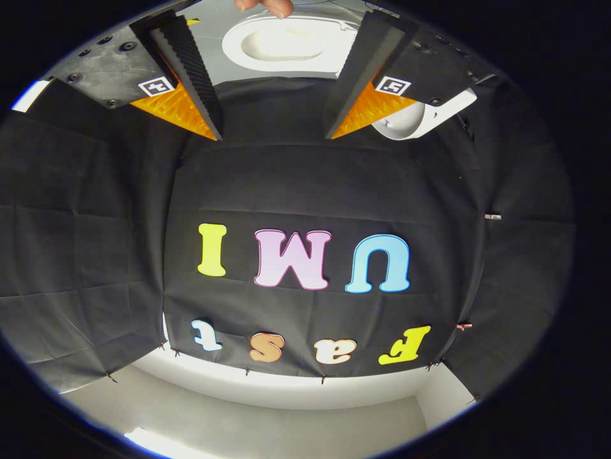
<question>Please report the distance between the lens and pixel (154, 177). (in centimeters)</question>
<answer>83.9 centimetres</answer>
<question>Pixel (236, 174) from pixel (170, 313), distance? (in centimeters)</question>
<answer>103.9 centimetres</answer>
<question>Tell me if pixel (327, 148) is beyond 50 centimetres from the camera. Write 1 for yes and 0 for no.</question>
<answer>1</answer>
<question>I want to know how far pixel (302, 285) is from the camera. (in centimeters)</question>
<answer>95.6 centimetres</answer>
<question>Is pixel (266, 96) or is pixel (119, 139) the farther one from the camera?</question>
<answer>Pixel (266, 96)</answer>
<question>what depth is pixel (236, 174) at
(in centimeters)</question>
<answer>92.2 centimetres</answer>
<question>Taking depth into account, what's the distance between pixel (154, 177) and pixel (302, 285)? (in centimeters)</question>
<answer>98.3 centimetres</answer>
